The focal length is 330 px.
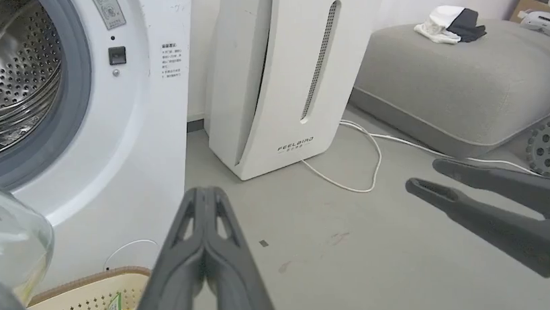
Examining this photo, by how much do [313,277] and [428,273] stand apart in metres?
0.29

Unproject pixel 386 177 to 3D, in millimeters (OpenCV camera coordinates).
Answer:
(354, 76, 1152)

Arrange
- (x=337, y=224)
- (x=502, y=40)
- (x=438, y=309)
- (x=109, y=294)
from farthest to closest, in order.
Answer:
(x=502, y=40)
(x=337, y=224)
(x=438, y=309)
(x=109, y=294)

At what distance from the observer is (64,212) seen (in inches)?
17.35

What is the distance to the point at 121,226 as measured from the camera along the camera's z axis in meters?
0.53

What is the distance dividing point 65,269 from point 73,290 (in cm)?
4.7

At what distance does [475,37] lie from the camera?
1.32m

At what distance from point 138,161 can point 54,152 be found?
0.383 ft

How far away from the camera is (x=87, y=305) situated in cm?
48.8

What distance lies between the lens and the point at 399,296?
773 millimetres

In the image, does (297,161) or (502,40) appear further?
(502,40)

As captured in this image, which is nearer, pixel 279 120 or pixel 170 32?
pixel 170 32

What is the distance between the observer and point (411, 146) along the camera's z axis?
1.35 m

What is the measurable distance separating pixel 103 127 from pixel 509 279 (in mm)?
989

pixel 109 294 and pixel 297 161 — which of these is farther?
pixel 297 161

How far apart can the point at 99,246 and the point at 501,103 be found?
1.20 metres

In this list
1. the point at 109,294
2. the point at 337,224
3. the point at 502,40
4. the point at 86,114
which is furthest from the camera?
the point at 502,40

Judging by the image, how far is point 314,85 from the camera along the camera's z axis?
92.8 cm

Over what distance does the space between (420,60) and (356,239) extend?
73.2cm

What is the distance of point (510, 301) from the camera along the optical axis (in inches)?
32.49

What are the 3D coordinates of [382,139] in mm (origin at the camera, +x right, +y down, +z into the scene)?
(399, -57, 1359)

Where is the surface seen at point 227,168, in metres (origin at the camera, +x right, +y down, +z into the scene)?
(-0.154, 0.042, 1.038)

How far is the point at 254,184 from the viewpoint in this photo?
1.00 m
